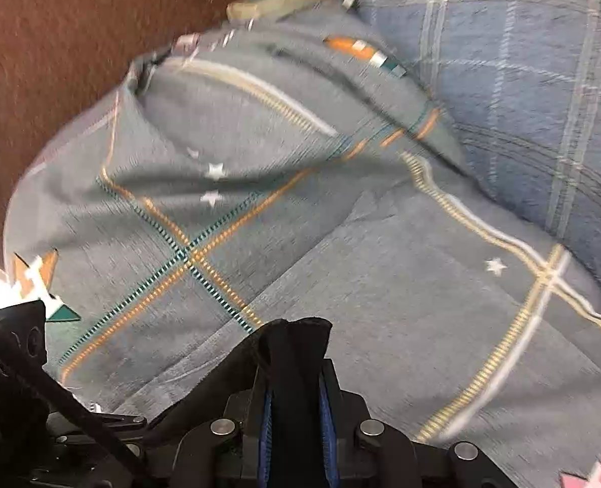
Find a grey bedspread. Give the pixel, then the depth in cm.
[347, 251], 26 cm

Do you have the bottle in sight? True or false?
False.

